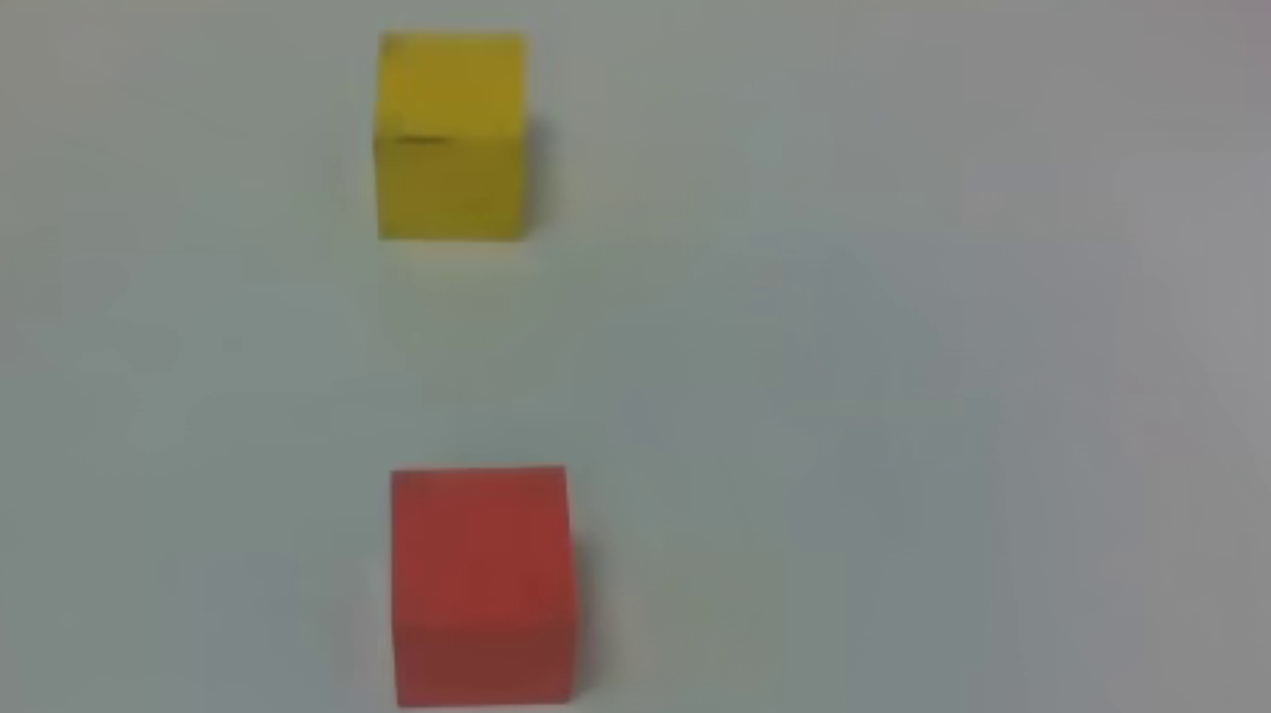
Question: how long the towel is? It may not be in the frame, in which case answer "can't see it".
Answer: can't see it

Question: Where in the image can you see the yellow cube? It may not be in the frame, in which case answer "can't see it".
Answer: [452, 131]

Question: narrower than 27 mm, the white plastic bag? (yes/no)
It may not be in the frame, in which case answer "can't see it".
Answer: can't see it

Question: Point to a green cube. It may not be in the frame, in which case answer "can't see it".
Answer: can't see it

